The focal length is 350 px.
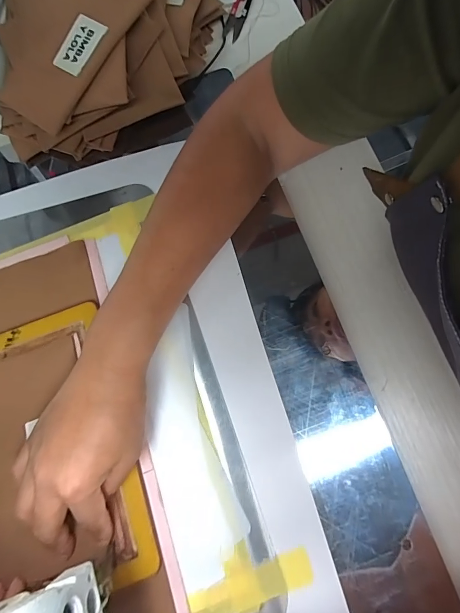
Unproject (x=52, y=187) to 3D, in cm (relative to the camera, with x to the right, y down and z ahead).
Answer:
(-18.6, -13.4, 37.1)

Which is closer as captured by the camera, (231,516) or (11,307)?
(231,516)

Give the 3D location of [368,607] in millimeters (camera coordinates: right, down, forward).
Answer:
(112, 227, 306)

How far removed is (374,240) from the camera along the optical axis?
1.101 feet

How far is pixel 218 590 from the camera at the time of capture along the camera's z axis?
0.320 m

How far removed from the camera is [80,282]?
1.163 feet

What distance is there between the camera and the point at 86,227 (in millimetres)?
362

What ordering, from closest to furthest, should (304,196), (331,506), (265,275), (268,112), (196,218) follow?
(268,112) → (196,218) → (331,506) → (304,196) → (265,275)

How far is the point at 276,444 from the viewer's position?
32.9cm

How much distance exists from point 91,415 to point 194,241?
14.7 cm

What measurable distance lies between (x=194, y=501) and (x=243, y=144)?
0.970 feet

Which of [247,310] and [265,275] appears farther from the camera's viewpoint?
[265,275]

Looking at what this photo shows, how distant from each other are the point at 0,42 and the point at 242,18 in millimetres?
288

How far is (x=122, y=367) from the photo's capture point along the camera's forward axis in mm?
282

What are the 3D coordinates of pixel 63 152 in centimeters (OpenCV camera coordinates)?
(-17.2, -16.6, 35.7)

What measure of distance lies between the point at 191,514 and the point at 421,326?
0.261 metres

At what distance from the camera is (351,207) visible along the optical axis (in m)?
0.345

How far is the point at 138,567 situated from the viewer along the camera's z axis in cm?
32.4

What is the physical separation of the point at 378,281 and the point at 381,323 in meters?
0.041

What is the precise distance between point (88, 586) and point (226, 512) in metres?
0.111

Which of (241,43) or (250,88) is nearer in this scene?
(250,88)

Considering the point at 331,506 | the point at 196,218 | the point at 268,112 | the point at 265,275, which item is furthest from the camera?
the point at 265,275

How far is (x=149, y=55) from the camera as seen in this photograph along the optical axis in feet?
1.079
